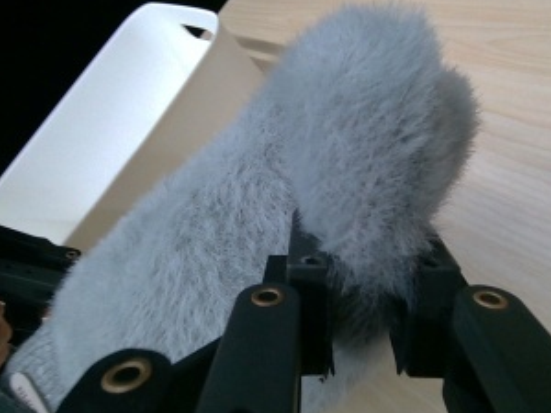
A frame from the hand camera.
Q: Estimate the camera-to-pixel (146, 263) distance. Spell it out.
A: Twelve centimetres
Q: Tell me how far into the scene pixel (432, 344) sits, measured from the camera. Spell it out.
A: Seven centimetres
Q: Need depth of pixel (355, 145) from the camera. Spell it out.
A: Eight centimetres
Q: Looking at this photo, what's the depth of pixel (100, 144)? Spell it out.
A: Forty-seven centimetres
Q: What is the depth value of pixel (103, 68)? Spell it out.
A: Forty-four centimetres
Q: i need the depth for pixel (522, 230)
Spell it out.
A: Twenty centimetres
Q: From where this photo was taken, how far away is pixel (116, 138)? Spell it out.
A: Forty-eight centimetres
